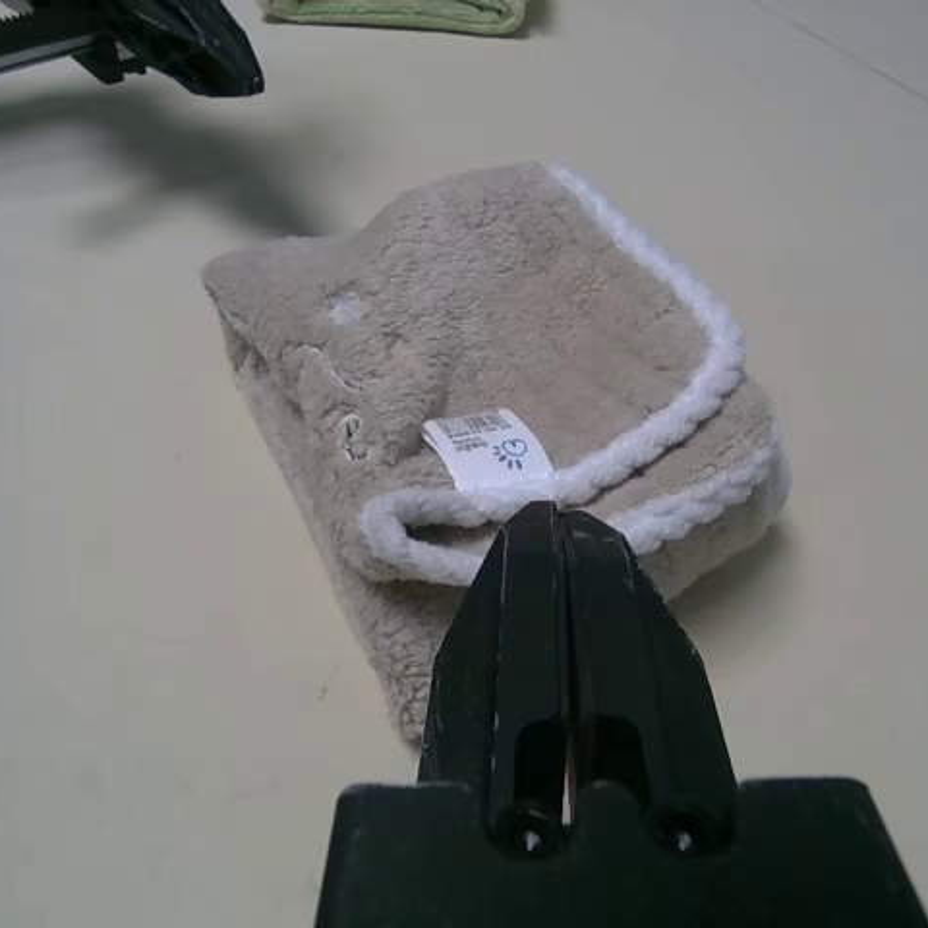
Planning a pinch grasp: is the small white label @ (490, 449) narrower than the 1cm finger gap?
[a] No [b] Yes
a

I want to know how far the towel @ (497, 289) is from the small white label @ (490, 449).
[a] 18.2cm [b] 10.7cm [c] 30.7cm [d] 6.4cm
d

